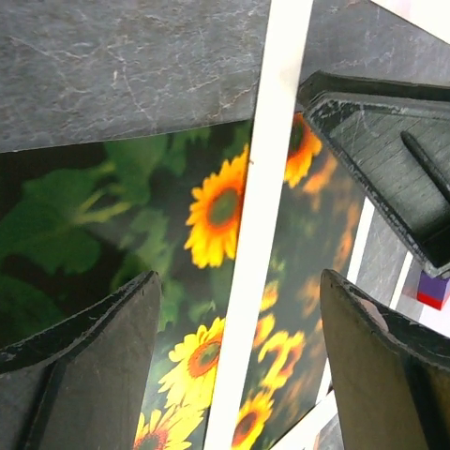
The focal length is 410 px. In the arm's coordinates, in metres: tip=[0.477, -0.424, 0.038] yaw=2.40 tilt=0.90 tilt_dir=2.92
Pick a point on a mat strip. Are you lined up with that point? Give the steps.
Mat strip: pixel (264, 187)
Going straight down, the gripper lands at: (193, 254)
Offset right in the image ≈ 0.044 m
Offset up in the image ≈ 0.016 m
Image right, in the arm's axes = (cos(yaw), sin(yaw)) = (cos(2.40), sin(2.40)) = (-0.737, 0.675)
Image up, in the arm's axes = (-sin(yaw), cos(yaw)) = (-0.675, -0.737)
Move = offset right · image right + offset up · image up = 0.044 · (-0.737, 0.675) + 0.016 · (-0.675, -0.737) = (-0.043, 0.018) m
Target = tip + move = (0.477, -0.424) + (-0.043, 0.018) = (0.434, -0.406) m
Distance to move = √((-0.043)² + 0.018²) = 0.047 m
Lined up (within 0.02 m)? 0.047 ≥ 0.02, so no
